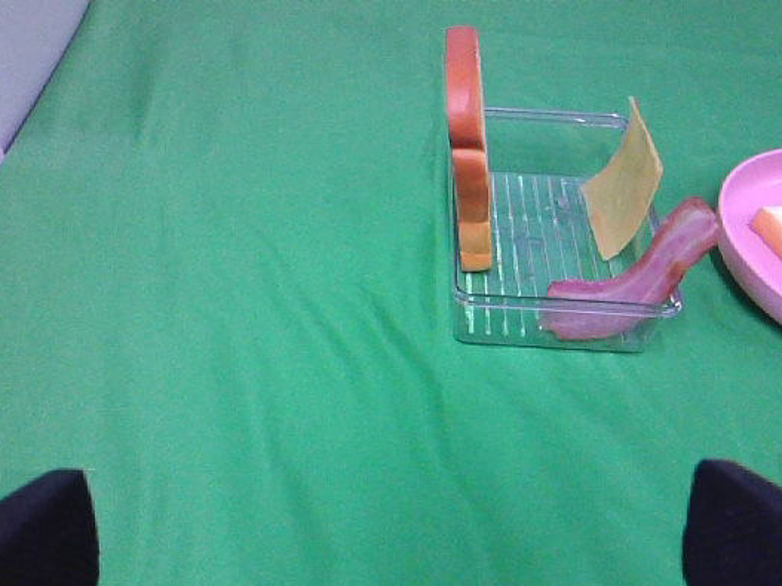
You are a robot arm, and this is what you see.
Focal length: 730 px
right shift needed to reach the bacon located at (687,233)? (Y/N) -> Y
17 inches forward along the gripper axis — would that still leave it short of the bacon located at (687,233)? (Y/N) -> N
